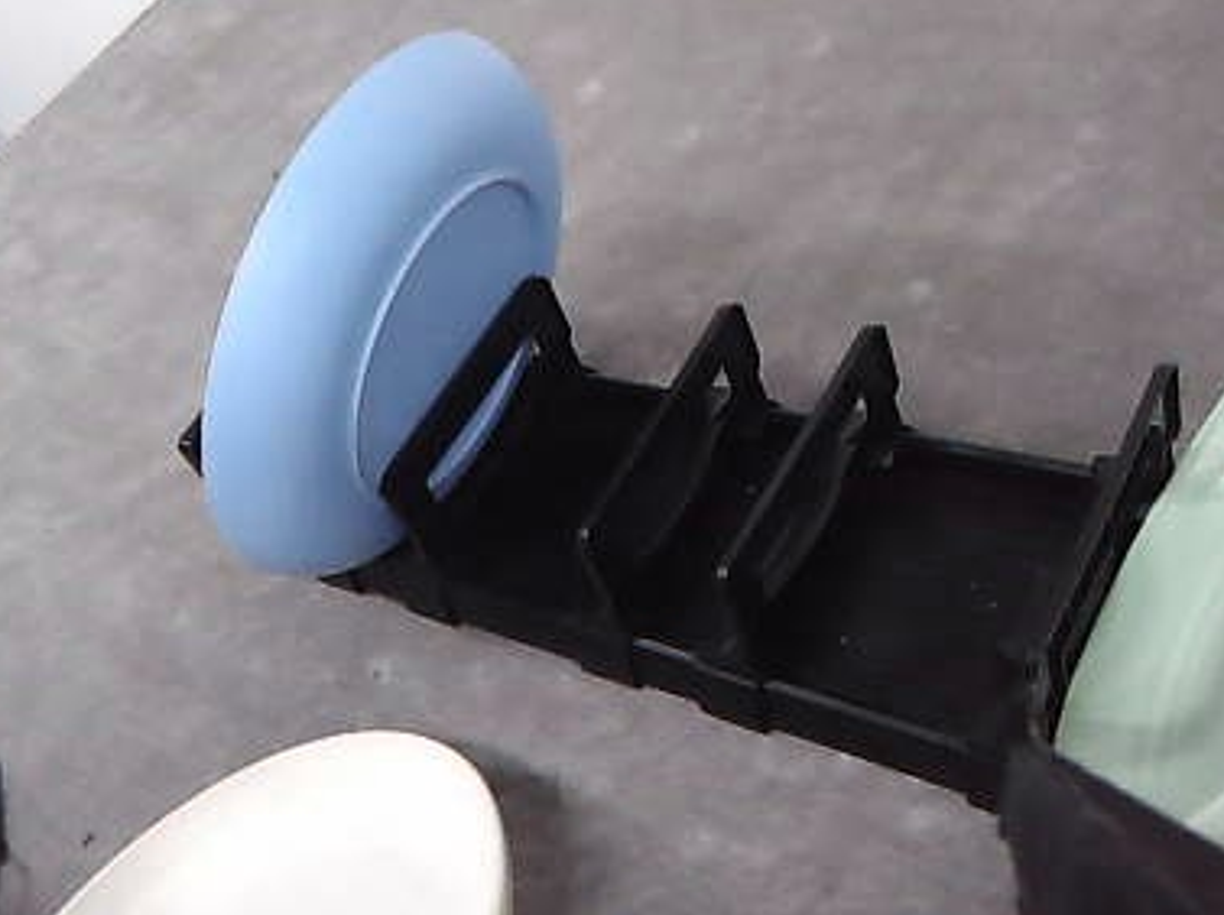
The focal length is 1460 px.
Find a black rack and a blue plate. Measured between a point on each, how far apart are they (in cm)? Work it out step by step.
Black rack: pixel (855, 582), depth ≈ 47.7 cm
Blue plate: pixel (417, 206), depth ≈ 44.7 cm
Gap in the image plane ≈ 18.3 cm
Depth gap = 47.7 - 44.7 = 3.0 cm
Straight-line distance = √(gap in the image plane² + depth gap²) = √(18.3² + 3.0²) = 18.5 cm
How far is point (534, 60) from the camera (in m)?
0.783
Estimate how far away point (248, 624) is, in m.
0.586
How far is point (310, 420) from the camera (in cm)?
44.5
